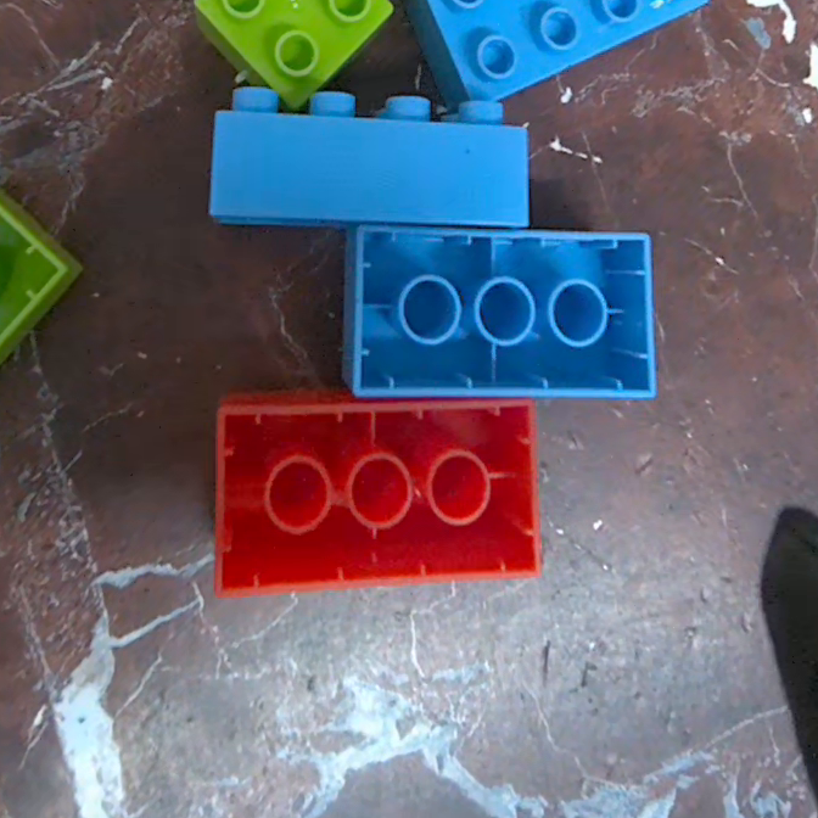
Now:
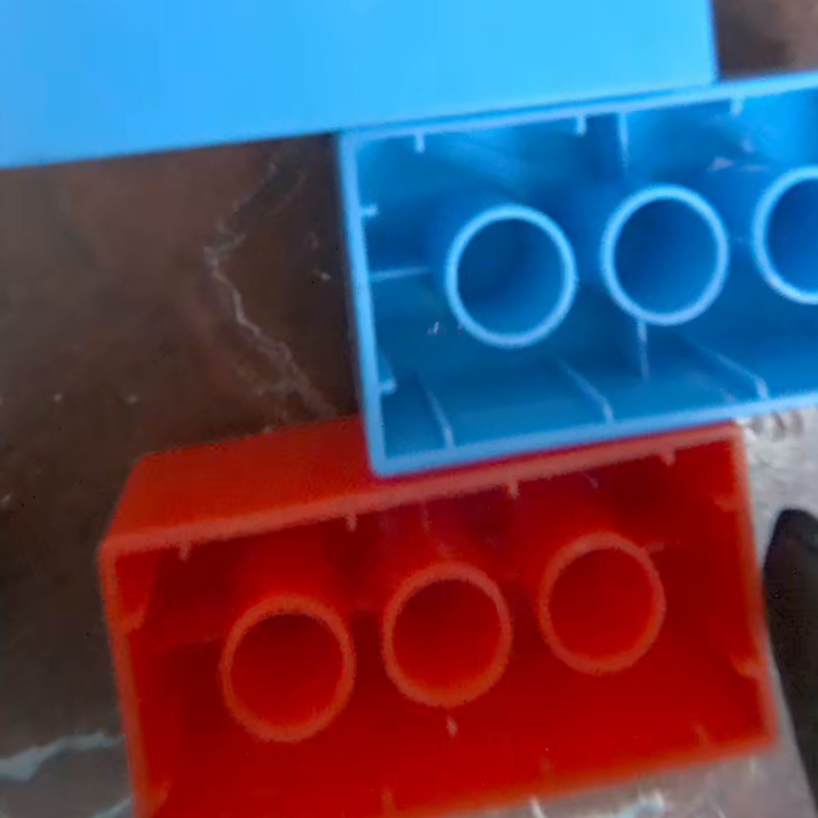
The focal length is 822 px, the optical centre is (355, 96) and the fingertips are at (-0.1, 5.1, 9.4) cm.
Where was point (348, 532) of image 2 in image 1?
[337, 424]
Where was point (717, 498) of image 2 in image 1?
[519, 437]
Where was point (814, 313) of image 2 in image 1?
[575, 352]
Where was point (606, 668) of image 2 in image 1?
[458, 522]
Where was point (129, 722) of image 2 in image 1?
[220, 507]
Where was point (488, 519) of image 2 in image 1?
[405, 431]
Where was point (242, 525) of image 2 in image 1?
[286, 410]
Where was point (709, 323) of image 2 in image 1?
[523, 348]
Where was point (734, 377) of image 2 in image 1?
[533, 377]
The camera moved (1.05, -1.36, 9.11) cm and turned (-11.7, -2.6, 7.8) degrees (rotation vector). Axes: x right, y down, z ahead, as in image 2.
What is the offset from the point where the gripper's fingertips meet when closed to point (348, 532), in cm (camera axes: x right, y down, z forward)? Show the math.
In image 1: (337, 424)
Lens distortion: small
Without the rotation = (337, 424) rotated by (11.7, 2.6, -7.8) degrees = (405, 239)
Disparity in y = 239 − 532 = -293 px
Pixels from centre = 239 − 96 = 143 px
Depth = (focal length × move down − pixels from centre × move ahead) / disparity = (822 × (-1.36) − 143 × 9.11) / (-293) = (-1117.92 − 1302.73) / (-293) = -2420.65 / (-293) = 8.3 cm
Right of the camera ≈ -0.1 cm
Down from the camera ≈ 4.1 cm
From the fingertips = (right, down, depth) − fingertips = (-0.1, 4.1, 8.3) − (-0.1, 5.1, 9.4) = (0.0, -1.0, -1.1) cm
Between the fingers? maybe
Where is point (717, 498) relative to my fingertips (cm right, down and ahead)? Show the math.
In image 1: (519, 437)
Lens distortion: small
Without the rotation = (519, 437) rotated by (11.7, 2.6, -7.8) degrees = (579, 230)
Disparity in y = 230 − 498 = -268 px
Pixels from centre = 230 − 96 = 134 px
Depth = (focal length × move down − pixels from centre × move ahead) / disparity = (822 × (-1.36) − 134 × 9.11) / (-268) = (-1117.92 − 1220.74) / (-268) = -2338.66 / (-268) = 8.7 cm
Right of the camera ≈ 3.9 cm
Down from the camera ≈ 4.0 cm
From the fingertips = (right, down, depth) − fingertips = (3.9, 4.0, 8.7) − (-0.1, 5.1, 9.4) = (4.0, -1.1, -0.7) cm
Between the fingers? maybe
